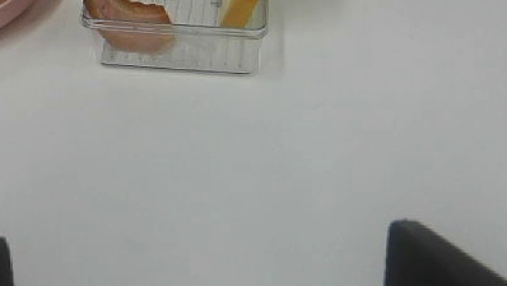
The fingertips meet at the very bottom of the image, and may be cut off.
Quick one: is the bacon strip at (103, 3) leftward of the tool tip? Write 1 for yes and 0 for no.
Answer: 1
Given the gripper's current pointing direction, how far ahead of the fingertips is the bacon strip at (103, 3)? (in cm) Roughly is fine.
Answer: approximately 35 cm
